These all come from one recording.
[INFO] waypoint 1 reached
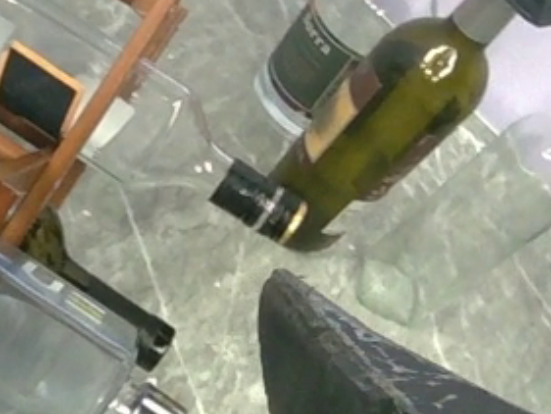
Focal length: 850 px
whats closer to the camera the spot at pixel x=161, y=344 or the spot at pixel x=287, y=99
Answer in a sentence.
Between the spot at pixel x=161, y=344 and the spot at pixel x=287, y=99, the one closer to the camera is the spot at pixel x=161, y=344.
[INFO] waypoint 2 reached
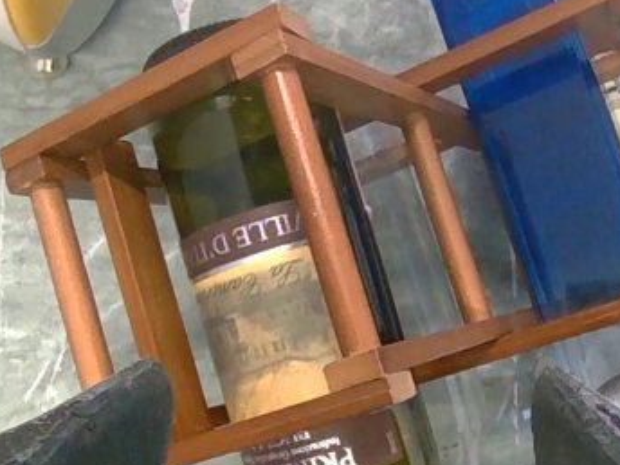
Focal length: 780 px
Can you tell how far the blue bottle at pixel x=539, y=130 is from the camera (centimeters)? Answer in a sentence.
From the viewpoint of this photo, the blue bottle at pixel x=539, y=130 is 35.8 cm away.
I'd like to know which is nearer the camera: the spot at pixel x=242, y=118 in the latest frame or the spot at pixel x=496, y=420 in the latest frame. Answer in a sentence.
Comparing the spot at pixel x=242, y=118 in the latest frame and the spot at pixel x=496, y=420 in the latest frame, the smaller distance from the camera belongs to the spot at pixel x=242, y=118 in the latest frame.
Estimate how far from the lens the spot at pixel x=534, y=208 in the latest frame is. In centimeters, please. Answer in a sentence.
From the lens, the spot at pixel x=534, y=208 in the latest frame is about 35.9 cm away.
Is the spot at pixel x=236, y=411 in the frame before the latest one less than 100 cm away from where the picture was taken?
yes
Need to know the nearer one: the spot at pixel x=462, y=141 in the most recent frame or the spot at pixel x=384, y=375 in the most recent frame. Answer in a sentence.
Checking the spot at pixel x=462, y=141 in the most recent frame against the spot at pixel x=384, y=375 in the most recent frame, the one with less depth is the spot at pixel x=384, y=375 in the most recent frame.
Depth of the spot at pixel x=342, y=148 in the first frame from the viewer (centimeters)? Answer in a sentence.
From the lens, the spot at pixel x=342, y=148 in the first frame is about 59.3 cm away.
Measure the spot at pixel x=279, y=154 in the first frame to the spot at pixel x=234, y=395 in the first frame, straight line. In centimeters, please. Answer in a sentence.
The distance of the spot at pixel x=279, y=154 in the first frame from the spot at pixel x=234, y=395 in the first frame is about 22.7 cm.
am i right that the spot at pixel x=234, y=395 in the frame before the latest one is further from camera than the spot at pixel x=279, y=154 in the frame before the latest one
no
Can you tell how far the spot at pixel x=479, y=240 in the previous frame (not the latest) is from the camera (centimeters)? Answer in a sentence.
The range from the camera to the spot at pixel x=479, y=240 in the previous frame (not the latest) is 63.5 cm.
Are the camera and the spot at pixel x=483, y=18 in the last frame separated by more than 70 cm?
no
